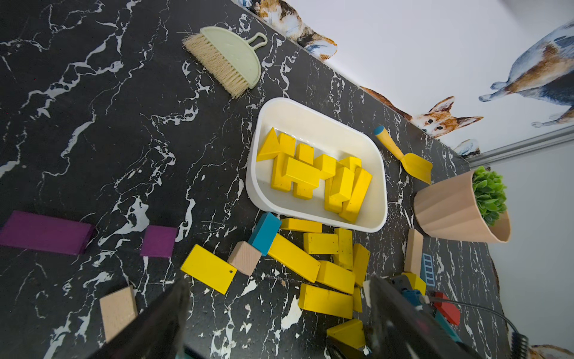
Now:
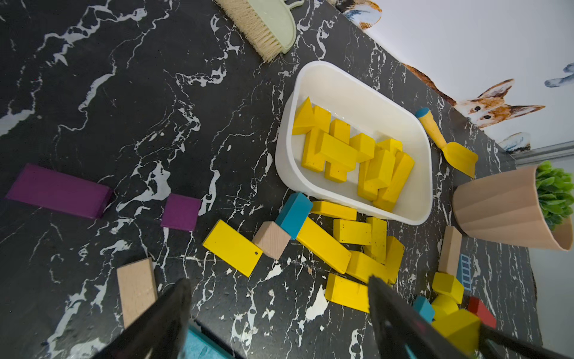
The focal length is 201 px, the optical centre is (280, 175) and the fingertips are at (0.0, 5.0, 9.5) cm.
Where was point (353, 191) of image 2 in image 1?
[320, 206]
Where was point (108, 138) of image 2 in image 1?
[89, 179]
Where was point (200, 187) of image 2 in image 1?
[177, 215]
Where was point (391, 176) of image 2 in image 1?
[351, 190]
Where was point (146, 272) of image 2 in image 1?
[128, 300]
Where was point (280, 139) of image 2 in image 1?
[249, 166]
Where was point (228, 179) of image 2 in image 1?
[203, 206]
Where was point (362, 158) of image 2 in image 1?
[326, 176]
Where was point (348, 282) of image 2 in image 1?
[318, 290]
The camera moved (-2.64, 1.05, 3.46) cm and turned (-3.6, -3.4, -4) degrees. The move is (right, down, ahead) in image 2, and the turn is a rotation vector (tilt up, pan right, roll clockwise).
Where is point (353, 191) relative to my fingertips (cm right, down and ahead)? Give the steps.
In image 1: (320, 206)
Lens distortion: small
With the camera's turn undone = (320, 206) rotated by (3.6, 3.4, 4) degrees = (330, 197)
Disparity in x = 330 - 353 = -23 px
Pixels from centre = 330 - 280 = 50 px
Depth = (focal length * move right - pixels from centre * move ahead) / disparity = (201 * (-2.64) - 50 * 3.46) / (-23) = (-530.64 - 173) / (-23) = -703.64 / (-23) = 30.6 cm
Right of the camera = (x - centre x) * depth / focal length = (353 - 280) * 30.6 / 201 = 11.1 cm
Down from the camera = (y - centre y) * depth / focal length = (191 - 175) * 30.6 / 201 = 2.4 cm
From the fingertips = (right, down, depth) - fingertips = (11.1, 2.4, 30.6) - (0.0, 5.0, 9.5) = (11.1, -2.6, 21.1) cm
Between the fingers? no
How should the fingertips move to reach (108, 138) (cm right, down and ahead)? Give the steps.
In image 1: (89, 179)
Lens distortion: small, but non-square pixels can throw off triangulation
Depth by eye: about 20.3 cm
Right of the camera: about -17.4 cm
Down from the camera: about -3.5 cm
From the fingertips = (right, down, depth) - fingertips = (-17.4, -3.5, 20.3) - (0.0, 5.0, 9.5) = (-17.4, -8.5, 10.8) cm
Between the fingers? no
